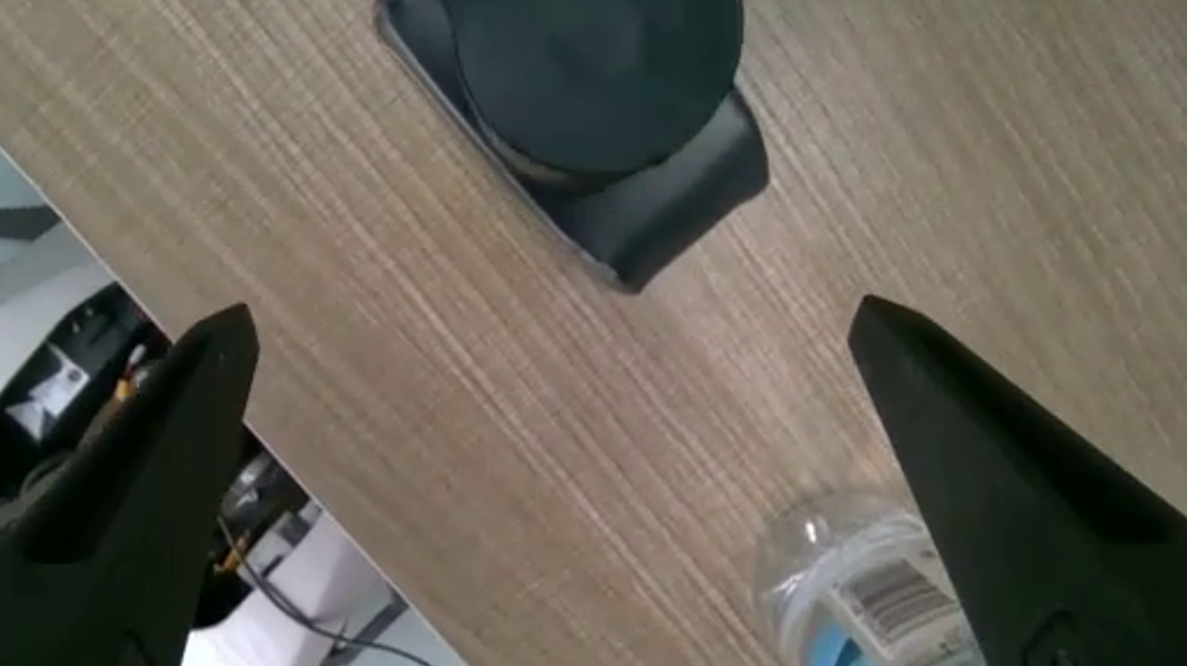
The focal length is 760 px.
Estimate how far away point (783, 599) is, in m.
0.21
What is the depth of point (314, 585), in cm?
81.4
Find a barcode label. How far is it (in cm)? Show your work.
Pixel: (897, 602)
Endpoints: (861, 619), (927, 581)
Size in pixels = √((927 − 861)² + (619 − 581)²) = 76 px
Physical size ≈ 1.8 cm
Depth = focal length × physical size ÷ size in pixels = 760 × 1.8 ÷ 76 = 18.0 cm
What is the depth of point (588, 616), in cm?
24.1
